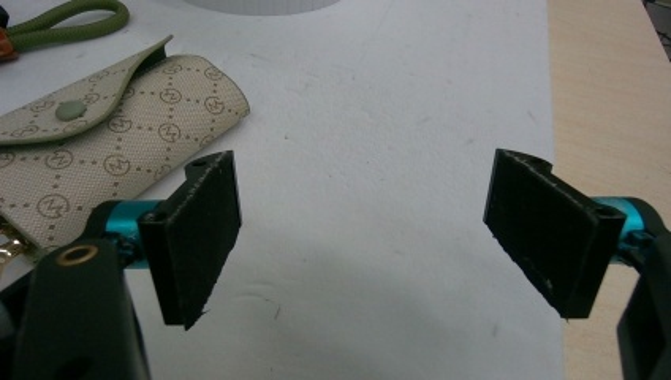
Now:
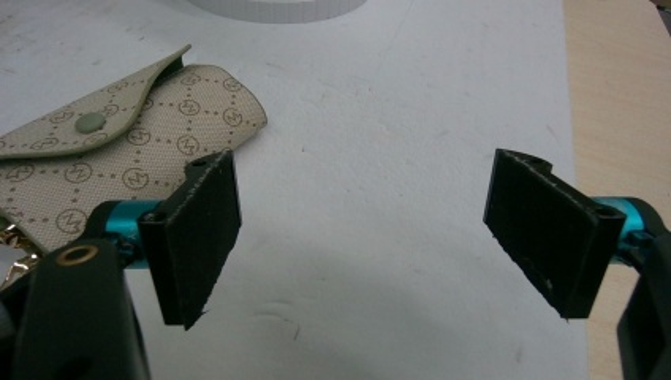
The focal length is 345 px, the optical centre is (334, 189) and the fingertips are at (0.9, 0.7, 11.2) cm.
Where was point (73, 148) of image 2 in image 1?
[53, 135]
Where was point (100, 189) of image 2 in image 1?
[81, 175]
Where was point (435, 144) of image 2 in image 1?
[417, 130]
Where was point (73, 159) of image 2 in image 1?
[54, 146]
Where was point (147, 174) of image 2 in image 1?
[129, 161]
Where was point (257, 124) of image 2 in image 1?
[239, 112]
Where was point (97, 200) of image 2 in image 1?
[78, 186]
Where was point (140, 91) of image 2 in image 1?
[120, 79]
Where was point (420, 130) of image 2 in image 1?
[402, 117]
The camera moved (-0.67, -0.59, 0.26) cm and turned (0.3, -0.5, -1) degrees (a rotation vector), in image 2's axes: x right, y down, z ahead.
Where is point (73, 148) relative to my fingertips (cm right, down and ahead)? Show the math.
Same point in image 1: (53, 135)
Lens distortion: small
With the camera's turn undone = (53, 135) rotated by (-0.3, 0.5, 1) degrees = (59, 132)
Disparity in y = 132 - 148 = -16 px
Pixels from centre = 132 - 189 = -57 px
Depth = (focal length * move down - pixels from centre * move ahead) / disparity = (345 * (-0.59) - (-57) * 0.26) / (-16) = (-203.55 - (-14.82)) / (-16) = -188.73 / (-16) = 11.8 cm
Right of the camera = (x - centre x) * depth / focal length = (73 - 334) * 11.8 / 345 = -8.9 cm
Down from the camera = (y - centre y) * depth / focal length = (148 - 189) * 11.8 / 345 = -1.4 cm
Offset = (right, down, depth) - fingertips = (-8.9, -1.4, 11.8) - (0.9, 0.7, 11.2) = (-9.8, -2.1, 0.6) cm
Between the fingers? no
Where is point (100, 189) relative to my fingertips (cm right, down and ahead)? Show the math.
Same point in image 1: (81, 175)
Lens distortion: small
With the camera's turn undone = (81, 175) rotated by (-0.3, 0.5, 1) degrees = (86, 173)
Disparity in y = 173 - 189 = -16 px
Pixels from centre = 173 - 189 = -16 px
Depth = (focal length * move down - pixels from centre * move ahead) / disparity = (345 * (-0.59) - (-16) * 0.26) / (-16) = (-203.55 - (-4.16)) / (-16) = -199.39 / (-16) = 12.5 cm
Right of the camera = (x - centre x) * depth / focal length = (100 - 334) * 12.5 / 345 = -8.5 cm
Down from the camera = (y - centre y) * depth / focal length = (189 - 189) * 12.5 / 345 = 0.0 cm
Offset = (right, down, depth) - fingertips = (-8.5, 0.0, 12.5) - (0.9, 0.7, 11.2) = (-9.4, -0.7, 1.3) cm
Between the fingers? no
